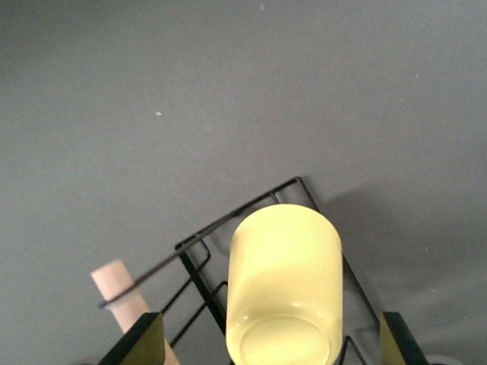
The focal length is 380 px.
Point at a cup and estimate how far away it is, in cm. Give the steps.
Pixel: (285, 290)
Edges: (227, 295), (342, 295)
Apparent span = 342 - 227 = 115 px
Real span: about 6.0 cm
Distance from the camera = focal length * real span / apparent span = 380 * 6.0 / 115 = 19.8 cm
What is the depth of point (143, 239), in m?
0.356
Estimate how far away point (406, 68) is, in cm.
29.6
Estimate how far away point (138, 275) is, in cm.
36.3
